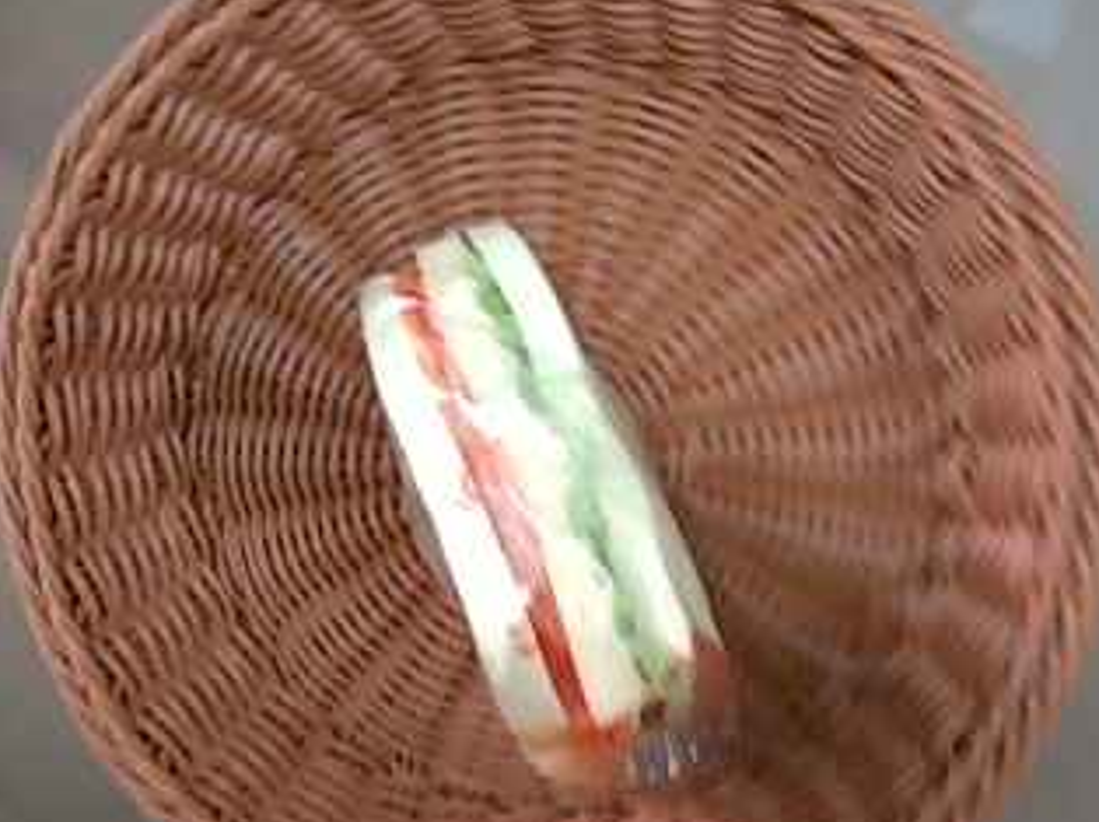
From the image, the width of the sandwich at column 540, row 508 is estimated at 4.9 centimeters.
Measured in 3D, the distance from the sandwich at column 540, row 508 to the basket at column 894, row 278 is 13.2 centimeters.
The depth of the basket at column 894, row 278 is 37.1 centimeters.
